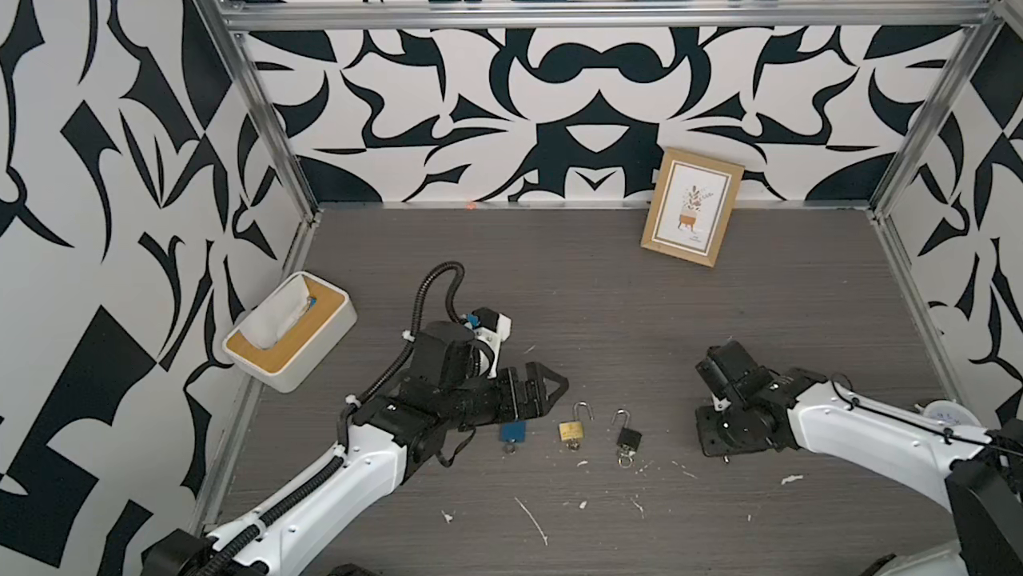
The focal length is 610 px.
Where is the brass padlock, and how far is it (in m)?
(572, 432), 0.927 m
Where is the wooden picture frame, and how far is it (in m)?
(694, 204), 1.116 m
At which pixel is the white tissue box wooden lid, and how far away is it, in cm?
(275, 344), 97.4 cm
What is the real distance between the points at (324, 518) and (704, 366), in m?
0.456
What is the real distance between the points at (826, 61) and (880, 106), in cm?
16.5
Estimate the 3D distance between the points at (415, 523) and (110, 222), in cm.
55.2
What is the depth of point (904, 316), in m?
1.101
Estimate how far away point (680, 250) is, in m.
1.156
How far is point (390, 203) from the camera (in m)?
1.288
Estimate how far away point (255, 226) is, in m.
1.098
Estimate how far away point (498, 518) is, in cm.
85.2
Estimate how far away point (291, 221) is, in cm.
125.8
